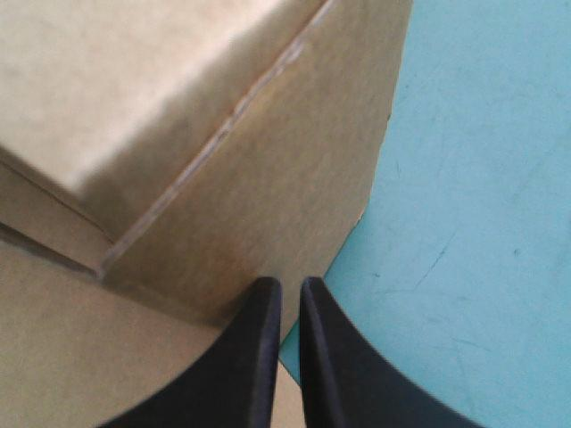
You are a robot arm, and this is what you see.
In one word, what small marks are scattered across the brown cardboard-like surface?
Specks

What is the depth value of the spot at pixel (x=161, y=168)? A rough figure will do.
Roughly 7 cm

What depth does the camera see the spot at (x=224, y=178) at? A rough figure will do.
Roughly 8 cm

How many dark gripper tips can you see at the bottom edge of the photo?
You can see two dark gripper tips.

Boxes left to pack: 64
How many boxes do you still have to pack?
You still have 64 boxes to pack.

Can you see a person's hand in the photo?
No, there is no person's hand in view.

